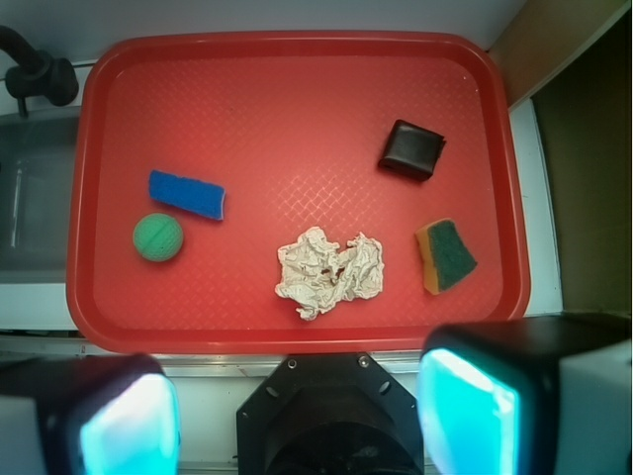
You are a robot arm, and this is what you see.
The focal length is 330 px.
width of the red tray: 415 millimeters.
the green ball real width: 39 millimeters.
the blue sponge grip opening: 28 millimeters.
the green ball compared to the red tray, nearer: The green ball.
